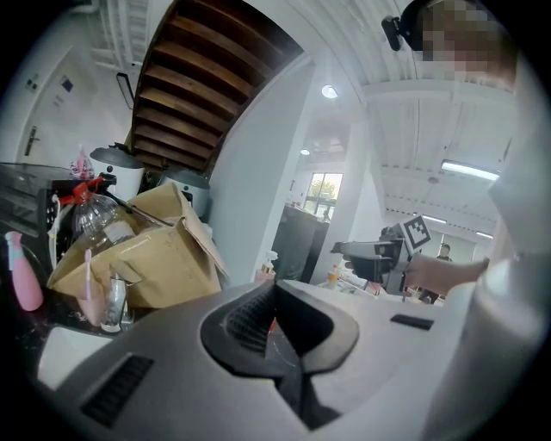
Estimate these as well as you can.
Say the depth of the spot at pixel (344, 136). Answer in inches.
57.4 in
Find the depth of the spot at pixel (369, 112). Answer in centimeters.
118.2 cm
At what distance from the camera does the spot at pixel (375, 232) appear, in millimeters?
4462 mm
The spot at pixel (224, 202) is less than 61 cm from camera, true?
no
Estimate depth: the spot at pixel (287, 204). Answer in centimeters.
102.3 cm
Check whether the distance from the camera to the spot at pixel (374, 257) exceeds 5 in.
yes
